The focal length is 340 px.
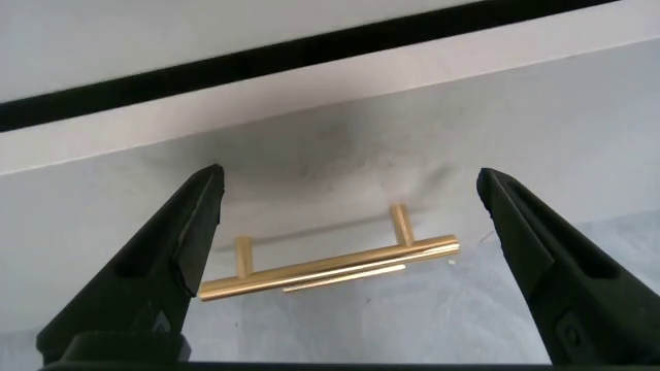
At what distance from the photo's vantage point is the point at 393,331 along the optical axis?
60.3 cm

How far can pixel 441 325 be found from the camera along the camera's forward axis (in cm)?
59.7

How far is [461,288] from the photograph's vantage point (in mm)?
617

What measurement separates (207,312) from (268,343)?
0.139 metres

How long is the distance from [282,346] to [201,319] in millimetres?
172

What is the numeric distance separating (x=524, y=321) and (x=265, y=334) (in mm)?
466

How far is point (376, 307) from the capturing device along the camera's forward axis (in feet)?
2.046

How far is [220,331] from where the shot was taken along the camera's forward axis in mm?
648

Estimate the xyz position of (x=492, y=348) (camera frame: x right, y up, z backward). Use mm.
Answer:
(280, -282, -572)

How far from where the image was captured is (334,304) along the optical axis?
637 mm

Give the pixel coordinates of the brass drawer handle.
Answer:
(330, 270)

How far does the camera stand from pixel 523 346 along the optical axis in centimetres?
56.7

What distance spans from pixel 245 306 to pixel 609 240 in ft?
2.311

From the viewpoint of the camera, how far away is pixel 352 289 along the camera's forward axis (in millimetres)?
641

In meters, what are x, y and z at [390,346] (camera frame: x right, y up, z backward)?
(0.109, -0.288, -0.594)
